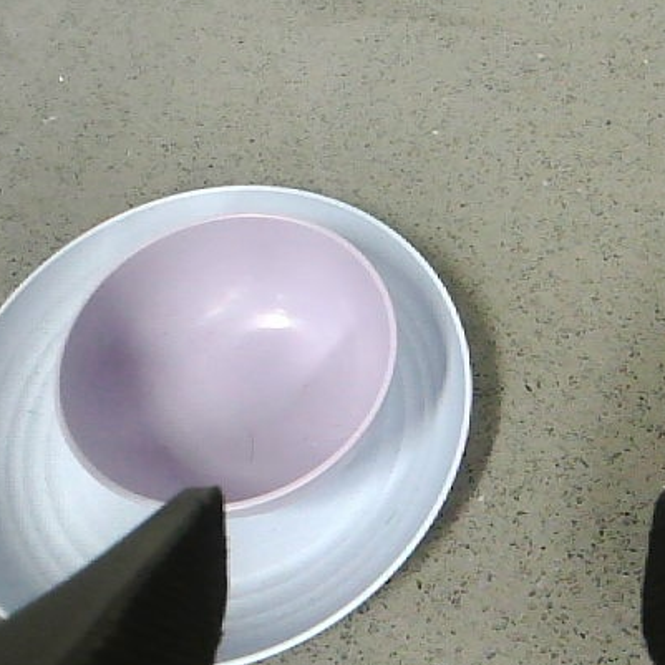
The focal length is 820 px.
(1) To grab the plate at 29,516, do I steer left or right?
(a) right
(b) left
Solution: b
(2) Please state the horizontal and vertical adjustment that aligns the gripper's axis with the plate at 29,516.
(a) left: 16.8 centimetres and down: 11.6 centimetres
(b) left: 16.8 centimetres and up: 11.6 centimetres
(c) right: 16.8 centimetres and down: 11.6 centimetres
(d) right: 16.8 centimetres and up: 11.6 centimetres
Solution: a
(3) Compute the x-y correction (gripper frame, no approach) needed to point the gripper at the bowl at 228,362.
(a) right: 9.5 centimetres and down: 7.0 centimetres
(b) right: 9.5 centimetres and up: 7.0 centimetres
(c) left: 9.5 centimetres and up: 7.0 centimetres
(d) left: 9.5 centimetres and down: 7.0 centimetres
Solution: d
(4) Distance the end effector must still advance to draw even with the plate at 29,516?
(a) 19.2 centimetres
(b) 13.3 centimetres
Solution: a
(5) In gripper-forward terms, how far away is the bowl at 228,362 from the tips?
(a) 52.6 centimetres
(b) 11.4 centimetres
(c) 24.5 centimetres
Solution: c
